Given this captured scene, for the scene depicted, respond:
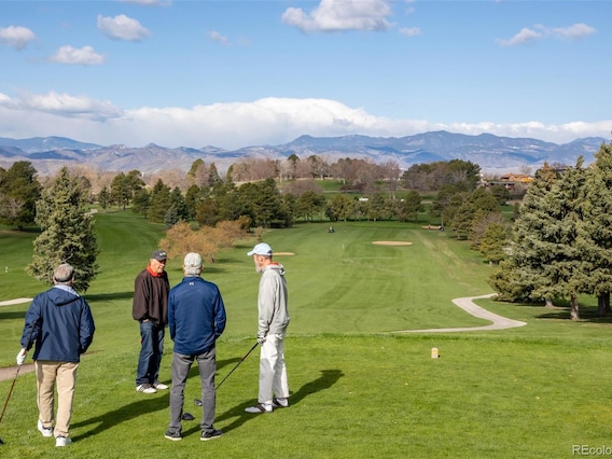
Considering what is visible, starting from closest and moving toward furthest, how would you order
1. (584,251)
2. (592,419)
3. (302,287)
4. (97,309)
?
(592,419) → (584,251) → (97,309) → (302,287)

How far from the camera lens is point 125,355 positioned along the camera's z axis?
18.1 meters

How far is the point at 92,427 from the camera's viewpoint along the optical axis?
36.2 feet

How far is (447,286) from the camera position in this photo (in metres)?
72.3

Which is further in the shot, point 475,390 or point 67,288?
point 475,390

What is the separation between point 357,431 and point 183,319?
3.31 meters

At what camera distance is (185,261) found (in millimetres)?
10678

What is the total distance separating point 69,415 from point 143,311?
3312 millimetres

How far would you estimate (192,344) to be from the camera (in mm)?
10539

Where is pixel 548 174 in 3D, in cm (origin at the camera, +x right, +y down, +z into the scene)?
(1876, -428, 5088)

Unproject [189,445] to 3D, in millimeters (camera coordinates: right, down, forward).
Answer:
(-1773, 3276, 9915)

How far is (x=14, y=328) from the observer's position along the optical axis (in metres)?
40.9

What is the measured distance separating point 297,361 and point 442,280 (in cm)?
6324

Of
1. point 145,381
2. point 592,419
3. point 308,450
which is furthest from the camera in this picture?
point 145,381

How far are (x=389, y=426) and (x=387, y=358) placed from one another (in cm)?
586

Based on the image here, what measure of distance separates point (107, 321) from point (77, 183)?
17.8 metres

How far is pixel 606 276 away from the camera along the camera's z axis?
127 ft

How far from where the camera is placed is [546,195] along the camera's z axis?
4510 cm

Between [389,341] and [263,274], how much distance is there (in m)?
8.90

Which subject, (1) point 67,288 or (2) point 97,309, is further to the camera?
(2) point 97,309

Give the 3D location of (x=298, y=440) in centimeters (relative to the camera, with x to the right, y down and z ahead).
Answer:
(-11, 323, 1005)

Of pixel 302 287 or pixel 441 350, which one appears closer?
pixel 441 350

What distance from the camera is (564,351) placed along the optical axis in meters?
18.1
